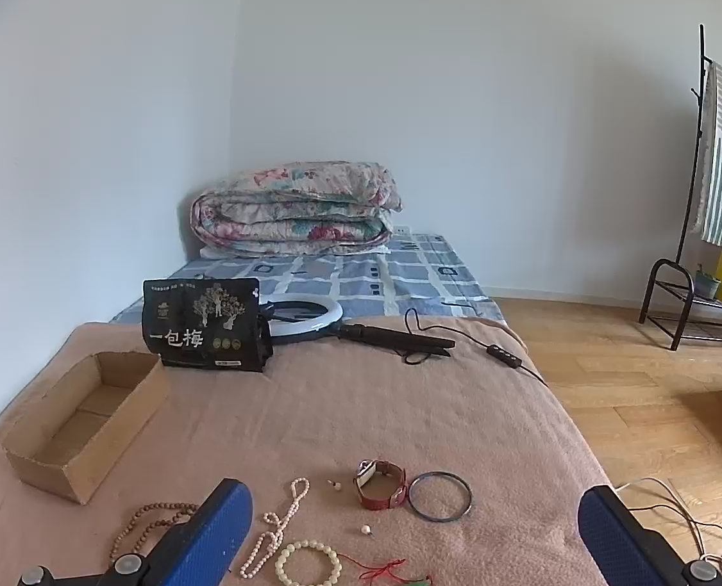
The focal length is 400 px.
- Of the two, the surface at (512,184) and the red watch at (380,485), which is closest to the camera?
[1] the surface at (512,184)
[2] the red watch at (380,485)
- 2
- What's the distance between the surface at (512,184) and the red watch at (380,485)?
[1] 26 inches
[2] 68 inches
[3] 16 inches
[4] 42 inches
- 2
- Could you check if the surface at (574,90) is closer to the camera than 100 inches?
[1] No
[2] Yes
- 2
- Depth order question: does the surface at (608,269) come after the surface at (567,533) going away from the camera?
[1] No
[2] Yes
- 2
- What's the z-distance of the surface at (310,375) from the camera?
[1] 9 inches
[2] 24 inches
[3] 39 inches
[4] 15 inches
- 2
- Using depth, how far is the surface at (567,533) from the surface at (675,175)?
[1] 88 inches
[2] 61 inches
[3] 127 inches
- 1
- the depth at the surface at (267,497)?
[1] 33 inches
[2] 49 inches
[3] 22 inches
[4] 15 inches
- 4
